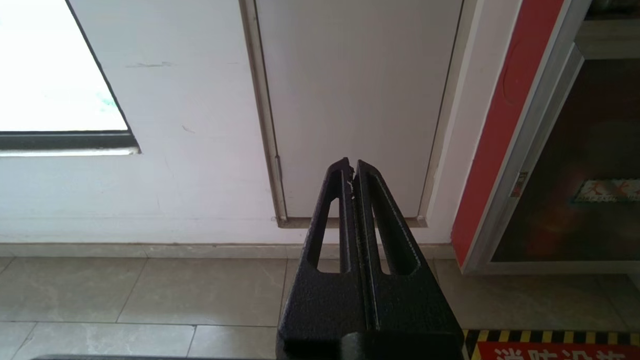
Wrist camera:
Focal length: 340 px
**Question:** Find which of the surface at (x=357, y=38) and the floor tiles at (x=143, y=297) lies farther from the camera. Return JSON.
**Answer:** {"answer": "floor tiles at (x=143, y=297)"}

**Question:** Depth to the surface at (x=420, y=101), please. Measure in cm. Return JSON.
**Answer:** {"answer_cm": 96.1}

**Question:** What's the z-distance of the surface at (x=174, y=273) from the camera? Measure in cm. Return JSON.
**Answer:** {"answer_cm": 134.7}

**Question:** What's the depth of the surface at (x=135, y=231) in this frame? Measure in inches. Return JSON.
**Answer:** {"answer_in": 52.3}

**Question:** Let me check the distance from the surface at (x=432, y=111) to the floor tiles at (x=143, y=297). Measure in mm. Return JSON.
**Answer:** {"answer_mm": 1223}

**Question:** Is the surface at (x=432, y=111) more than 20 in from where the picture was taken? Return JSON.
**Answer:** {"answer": true}

